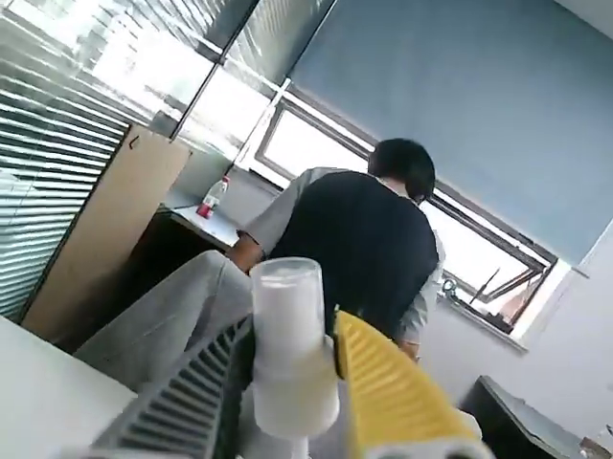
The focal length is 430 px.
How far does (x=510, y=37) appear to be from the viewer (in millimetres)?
2169

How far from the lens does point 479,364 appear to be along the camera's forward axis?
2.523 metres

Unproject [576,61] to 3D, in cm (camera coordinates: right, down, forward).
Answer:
(135.3, -85.7, 218.0)

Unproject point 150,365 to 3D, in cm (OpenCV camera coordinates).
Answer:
(-20.5, 17.6, 56.6)

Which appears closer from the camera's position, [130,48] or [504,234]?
[130,48]

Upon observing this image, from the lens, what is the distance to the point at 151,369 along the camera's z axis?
1.850ft

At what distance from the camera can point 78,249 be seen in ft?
3.106

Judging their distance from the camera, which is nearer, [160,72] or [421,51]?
[160,72]

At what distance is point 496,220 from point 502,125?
1.629 ft

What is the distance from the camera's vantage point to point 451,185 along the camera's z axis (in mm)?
2278

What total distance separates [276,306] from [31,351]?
530mm

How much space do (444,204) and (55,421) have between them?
220.9 centimetres

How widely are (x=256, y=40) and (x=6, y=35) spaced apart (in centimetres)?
85.5

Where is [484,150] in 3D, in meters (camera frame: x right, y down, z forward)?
(0.917, -0.420, 2.254)

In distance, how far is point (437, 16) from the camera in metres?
2.159

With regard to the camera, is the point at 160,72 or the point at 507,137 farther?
the point at 507,137

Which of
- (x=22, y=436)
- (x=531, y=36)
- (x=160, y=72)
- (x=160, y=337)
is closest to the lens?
(x=22, y=436)

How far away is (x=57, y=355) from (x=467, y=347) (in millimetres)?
2392

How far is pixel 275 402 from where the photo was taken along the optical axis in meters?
0.118

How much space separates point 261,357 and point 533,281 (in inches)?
105.32

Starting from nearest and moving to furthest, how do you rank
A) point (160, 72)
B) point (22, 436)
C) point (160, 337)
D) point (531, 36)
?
1. point (22, 436)
2. point (160, 337)
3. point (160, 72)
4. point (531, 36)

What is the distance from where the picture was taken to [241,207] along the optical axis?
2.337 m

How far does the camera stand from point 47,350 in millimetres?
534
